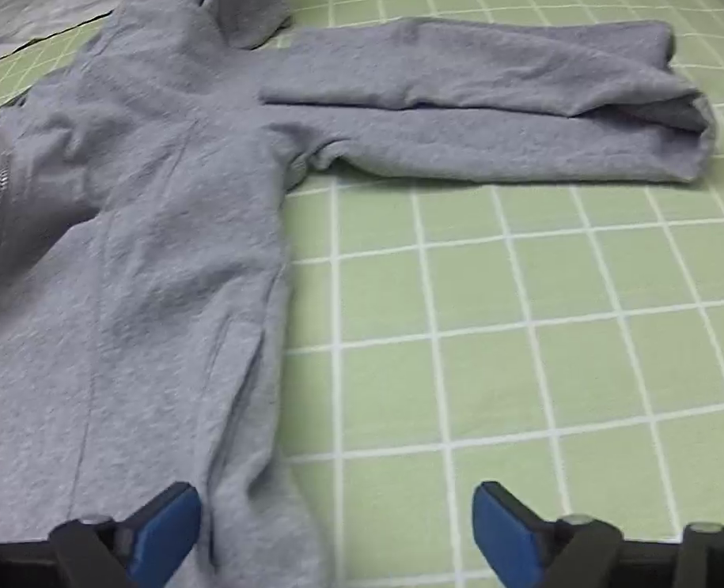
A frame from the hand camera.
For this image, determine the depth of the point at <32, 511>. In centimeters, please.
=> 19.7 cm
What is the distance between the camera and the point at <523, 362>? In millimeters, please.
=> 216 mm
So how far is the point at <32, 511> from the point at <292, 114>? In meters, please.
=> 0.245 m
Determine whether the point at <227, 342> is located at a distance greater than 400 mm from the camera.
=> nope
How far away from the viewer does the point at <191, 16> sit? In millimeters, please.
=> 357 mm
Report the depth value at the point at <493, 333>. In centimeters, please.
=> 22.6 cm
